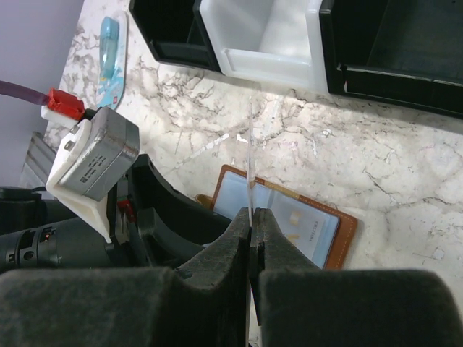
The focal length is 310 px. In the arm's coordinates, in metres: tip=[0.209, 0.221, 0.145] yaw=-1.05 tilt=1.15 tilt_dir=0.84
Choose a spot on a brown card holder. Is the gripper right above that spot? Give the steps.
Brown card holder: at (347, 225)
Going straight down, the gripper lands at: (349, 220)
Error right in the picture ≈ -0.002 m
Error up in the picture ≈ -0.004 m
Picture right, in the arm's axes = (cos(yaw), sin(yaw)) = (cos(-1.05), sin(-1.05)) = (0.498, -0.867)
Picture up, in the arm's axes = (-sin(yaw), cos(yaw)) = (0.867, 0.498)
Move = error right · picture right + error up · picture up = -0.002 · (0.498, -0.867) + (-0.004) · (0.867, 0.498) = (-0.004, 0.000) m
New position = tip + move = (0.209, 0.221) + (-0.004, 0.000) = (0.205, 0.221) m
Distance to move = √((-0.004)² + 0.000²) = 0.004 m
Lined up (within 0.02 m)? 0.004 < 0.02, so yes
